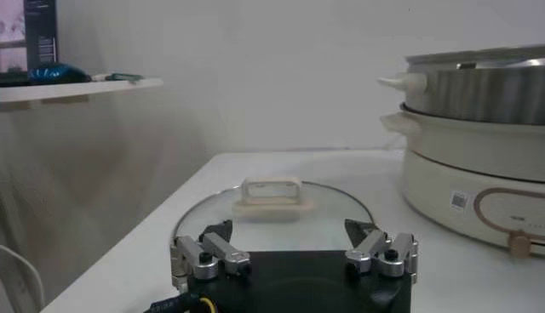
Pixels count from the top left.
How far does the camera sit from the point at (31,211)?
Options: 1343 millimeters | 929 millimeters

929 millimeters

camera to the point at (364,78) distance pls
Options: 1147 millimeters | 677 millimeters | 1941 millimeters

677 millimeters

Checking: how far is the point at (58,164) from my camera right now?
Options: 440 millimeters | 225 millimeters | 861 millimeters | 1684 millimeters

861 millimeters

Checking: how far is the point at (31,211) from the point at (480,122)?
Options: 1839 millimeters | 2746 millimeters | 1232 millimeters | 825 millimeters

1232 millimeters

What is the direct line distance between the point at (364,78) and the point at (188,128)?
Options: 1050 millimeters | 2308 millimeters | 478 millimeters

478 millimeters

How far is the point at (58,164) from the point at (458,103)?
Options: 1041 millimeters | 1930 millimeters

1041 millimeters

